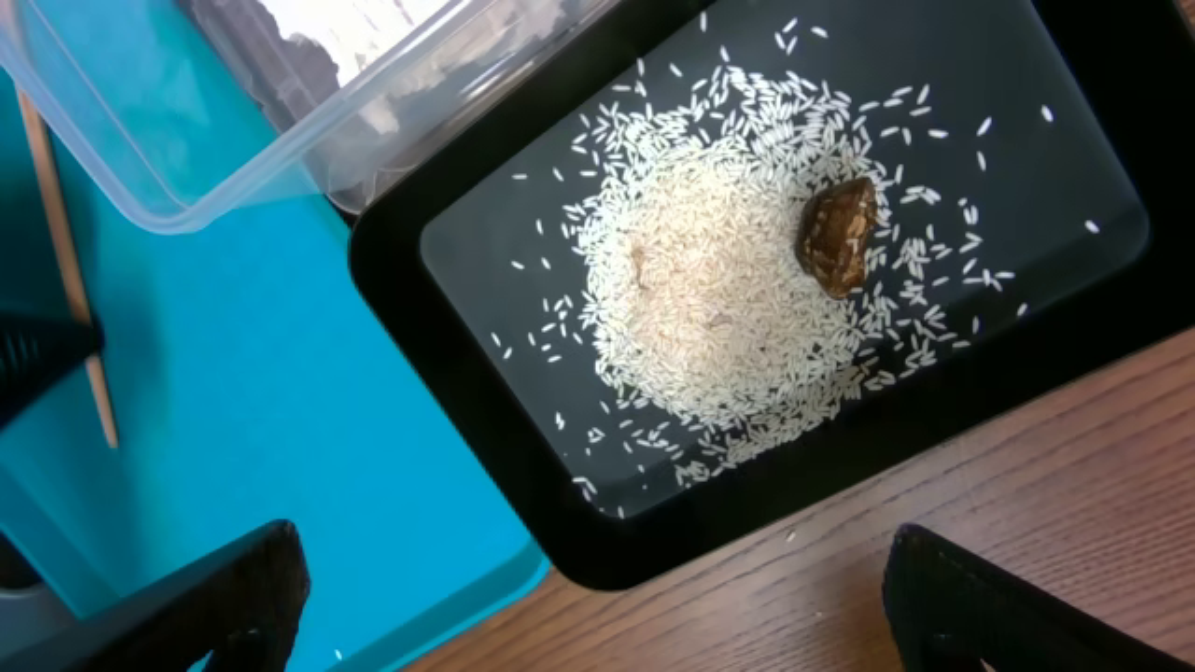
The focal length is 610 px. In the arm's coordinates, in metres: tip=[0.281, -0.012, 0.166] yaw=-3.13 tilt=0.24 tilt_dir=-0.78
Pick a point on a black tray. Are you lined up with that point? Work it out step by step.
Black tray: pixel (611, 551)
Where the gripper would land: (663, 316)
Error right in the picture ~ -0.019 m
Error up in the picture ~ -0.108 m
Picture right, in the arm's axes = (cos(yaw), sin(yaw)) = (cos(-3.13), sin(-3.13)) = (-1.000, -0.012)
Picture up, in the arm's axes = (-sin(yaw), cos(yaw)) = (0.012, -1.000)
Move = error right * picture right + error up * picture up = -0.019 * (-1.000, -0.012) + (-0.108) * (0.012, -1.000) = (0.018, 0.108) m
Target = tip + move = (0.281, -0.012) + (0.018, 0.108) = (0.299, 0.096) m
Distance to move = sqrt(0.018**2 + 0.108**2) = 0.109 m
Lined up (within 0.02 m)? 0.109 >= 0.02, so no
